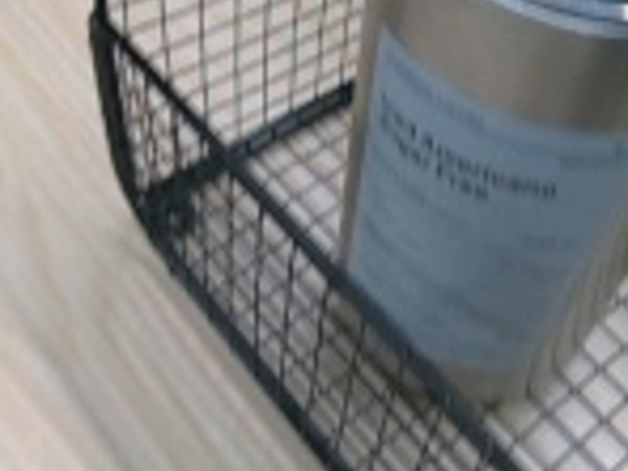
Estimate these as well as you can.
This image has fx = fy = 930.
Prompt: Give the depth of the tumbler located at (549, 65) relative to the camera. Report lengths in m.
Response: 0.167

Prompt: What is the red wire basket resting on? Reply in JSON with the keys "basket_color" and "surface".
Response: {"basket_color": "black, not red", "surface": "light wood-grain surface"}

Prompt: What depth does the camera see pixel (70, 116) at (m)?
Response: 0.364

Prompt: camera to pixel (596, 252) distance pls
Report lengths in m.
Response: 0.217

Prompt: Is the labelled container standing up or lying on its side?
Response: Standing upright

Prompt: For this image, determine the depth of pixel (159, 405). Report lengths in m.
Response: 0.297

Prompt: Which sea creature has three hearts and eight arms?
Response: An octopus has three hearts and eight arms.

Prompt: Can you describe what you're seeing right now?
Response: I see a silvery cylindrical container with a pale blue label, standing in a black wire mesh basket on a light wood-grain surface.

